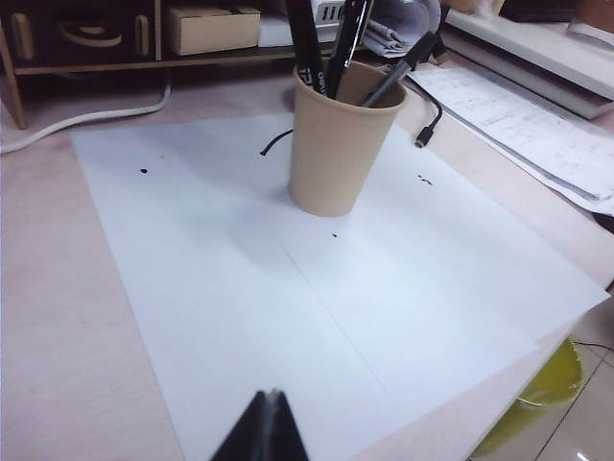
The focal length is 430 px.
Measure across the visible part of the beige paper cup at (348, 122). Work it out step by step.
Actual span ≈ 10.4 cm
Edges: (344, 213), (351, 64)
Span in the image = √((351 - 344)² + (213 - 64)²) = 149 px
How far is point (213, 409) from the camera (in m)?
0.20
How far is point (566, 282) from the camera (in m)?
0.32
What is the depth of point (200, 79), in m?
0.45
